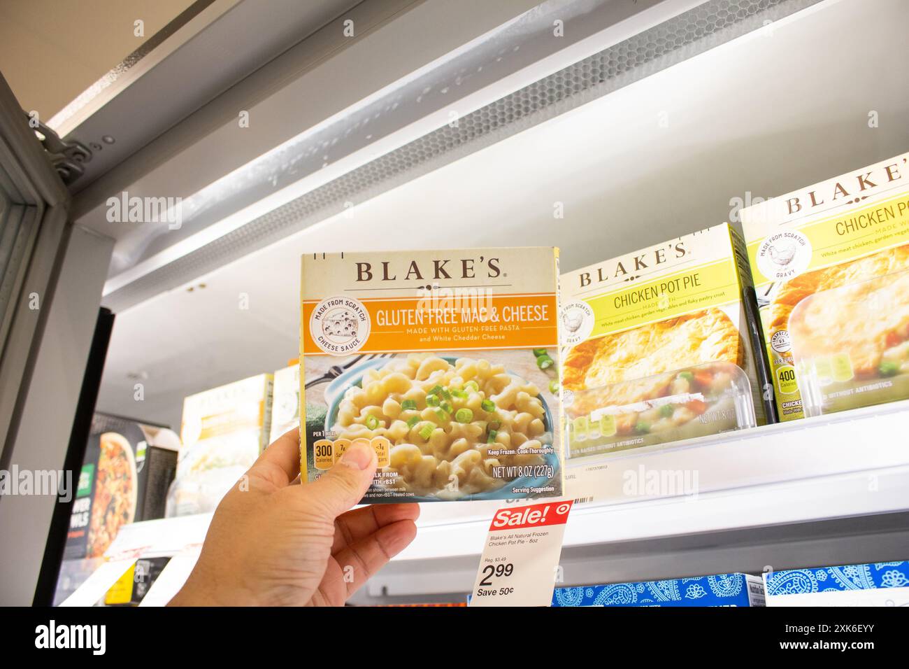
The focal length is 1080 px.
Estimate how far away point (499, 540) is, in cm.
70.0
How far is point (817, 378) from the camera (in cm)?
79.5
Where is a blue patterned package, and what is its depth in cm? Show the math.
Position in the image: (669, 592)
Opposite edges: (553, 597), (762, 588)
Size in the image = √((762 − 553)² + (597 − 588)²) = 209 px
Actual size ≈ 16.5 cm
Distance = focal length × actual size / size in the image = 1080 × 16.5 / 209 = 85.3 cm
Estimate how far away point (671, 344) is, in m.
0.891
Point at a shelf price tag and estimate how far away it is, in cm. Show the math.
Position in the image: (521, 555)
Opposite edges: (494, 605), (554, 500)
Size in the image = √((554 − 494)² + (605 − 500)²) = 121 px
Actual size ≈ 7.7 cm
Distance = focal length × actual size / size in the image = 1080 × 7.7 / 121 = 68.7 cm
